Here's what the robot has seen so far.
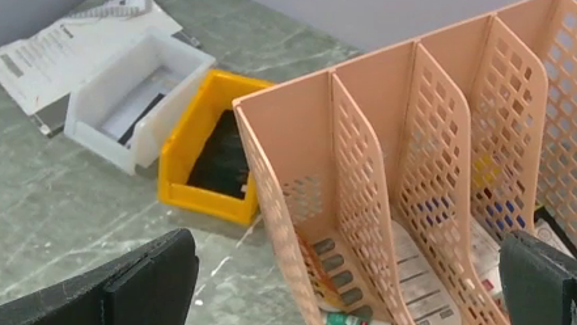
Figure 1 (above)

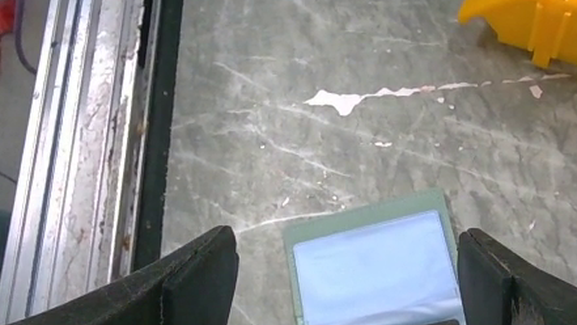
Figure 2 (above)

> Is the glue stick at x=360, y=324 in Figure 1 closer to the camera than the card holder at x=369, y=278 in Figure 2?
no
